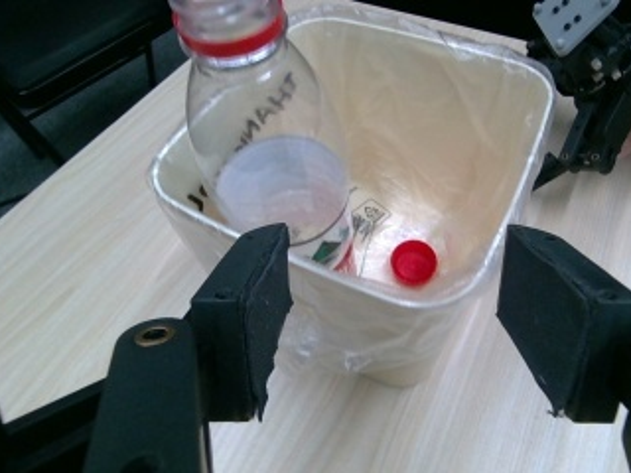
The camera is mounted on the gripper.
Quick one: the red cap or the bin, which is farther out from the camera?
the red cap

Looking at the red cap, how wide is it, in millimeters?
35 millimeters

